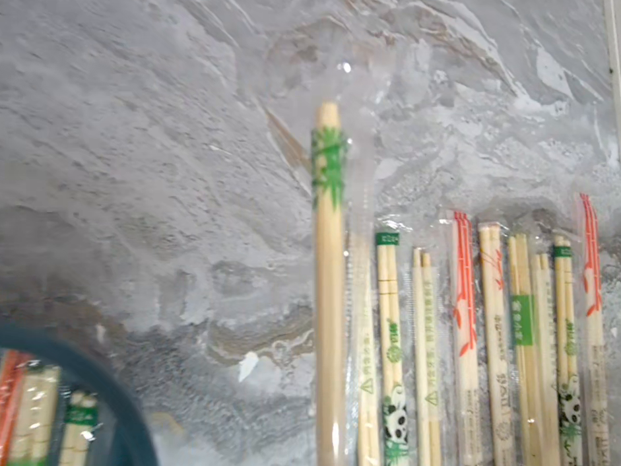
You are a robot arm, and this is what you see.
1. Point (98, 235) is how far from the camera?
approx. 7.2 in
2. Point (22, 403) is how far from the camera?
approx. 6.3 in
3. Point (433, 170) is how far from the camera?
approx. 9.4 in
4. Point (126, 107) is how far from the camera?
approx. 7.6 in
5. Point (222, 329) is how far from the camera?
approx. 7.6 in
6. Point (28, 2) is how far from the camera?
approx. 7.3 in
